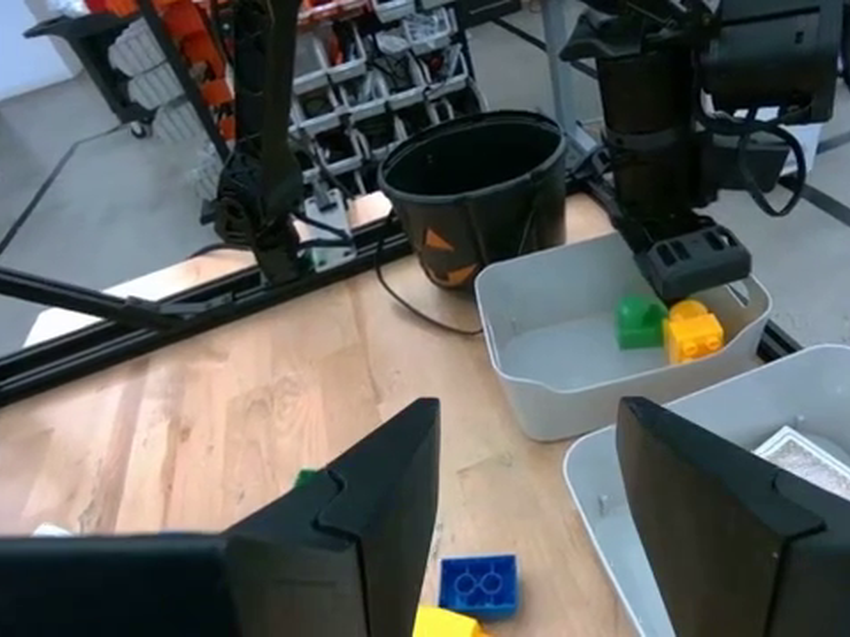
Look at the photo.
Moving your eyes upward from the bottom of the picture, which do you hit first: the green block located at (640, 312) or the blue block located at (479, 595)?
The blue block.
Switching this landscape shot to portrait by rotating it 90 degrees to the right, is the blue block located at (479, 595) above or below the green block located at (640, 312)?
Above.
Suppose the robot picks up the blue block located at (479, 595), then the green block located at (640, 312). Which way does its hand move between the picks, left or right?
Right.
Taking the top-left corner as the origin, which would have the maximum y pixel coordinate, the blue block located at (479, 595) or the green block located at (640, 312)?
The blue block.
